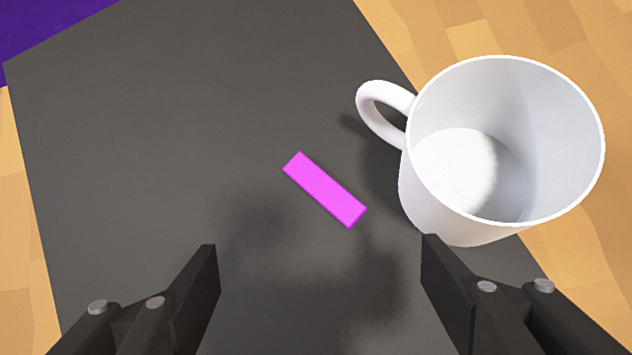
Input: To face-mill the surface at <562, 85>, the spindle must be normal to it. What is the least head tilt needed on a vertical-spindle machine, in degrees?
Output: 89
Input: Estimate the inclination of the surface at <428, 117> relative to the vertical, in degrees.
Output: 0
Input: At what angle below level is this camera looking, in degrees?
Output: 71
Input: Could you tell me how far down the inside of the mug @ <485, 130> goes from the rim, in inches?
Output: 2.9
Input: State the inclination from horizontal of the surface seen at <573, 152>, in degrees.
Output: 90
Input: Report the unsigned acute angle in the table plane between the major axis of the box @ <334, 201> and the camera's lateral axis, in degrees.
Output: 43
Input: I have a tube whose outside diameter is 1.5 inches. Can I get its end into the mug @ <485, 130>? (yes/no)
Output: Yes.
